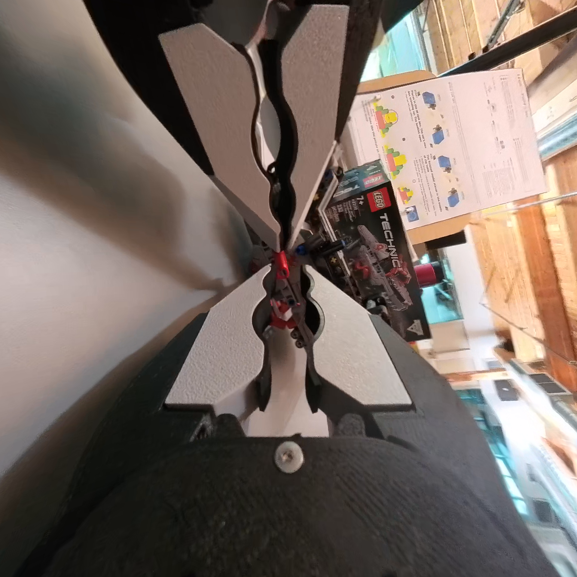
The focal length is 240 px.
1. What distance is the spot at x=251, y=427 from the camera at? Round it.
6in.
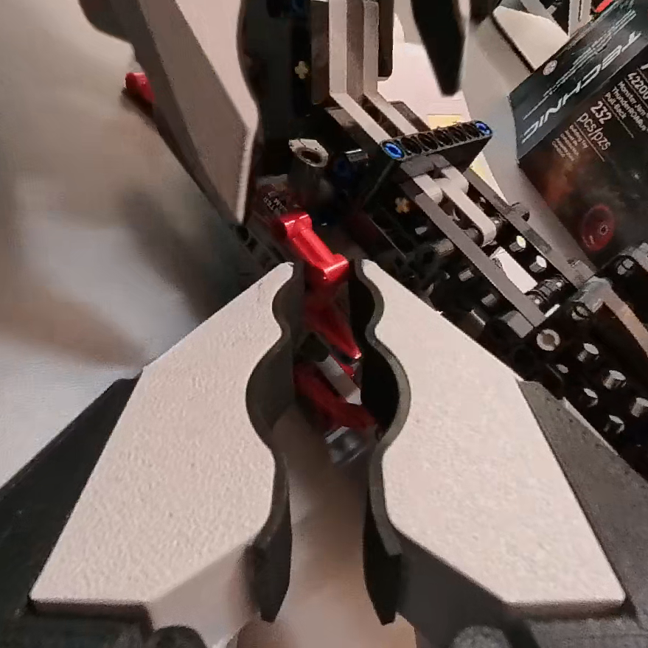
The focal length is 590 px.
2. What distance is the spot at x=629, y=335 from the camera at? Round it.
5in.
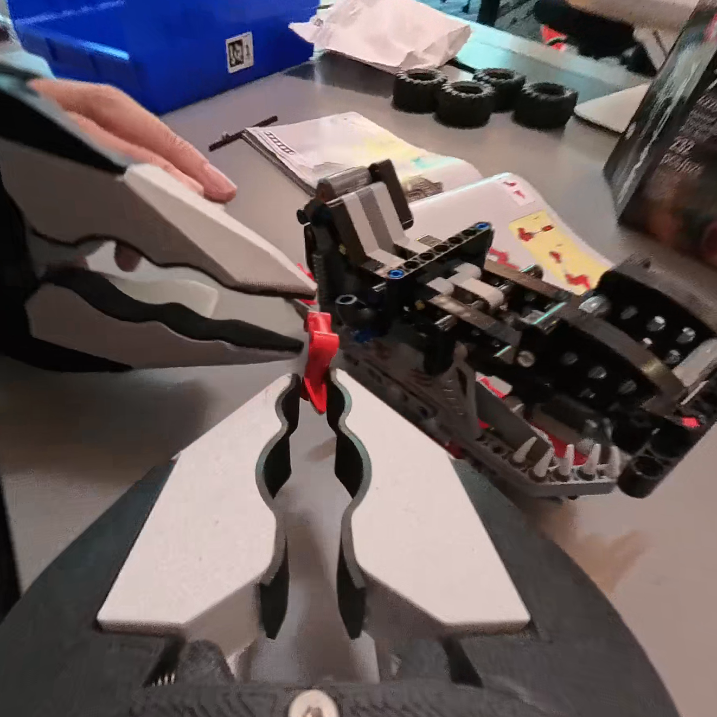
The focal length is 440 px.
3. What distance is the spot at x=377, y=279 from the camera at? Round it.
7in.
